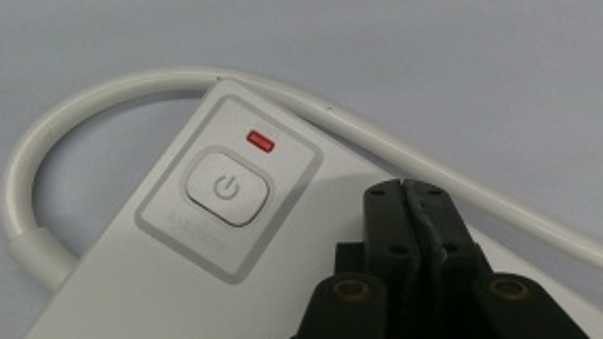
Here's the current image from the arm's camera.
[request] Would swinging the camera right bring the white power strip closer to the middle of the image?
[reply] no
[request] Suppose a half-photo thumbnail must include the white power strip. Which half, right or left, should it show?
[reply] left
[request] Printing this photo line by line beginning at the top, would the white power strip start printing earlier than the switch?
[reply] no
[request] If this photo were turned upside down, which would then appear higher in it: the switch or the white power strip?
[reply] the white power strip
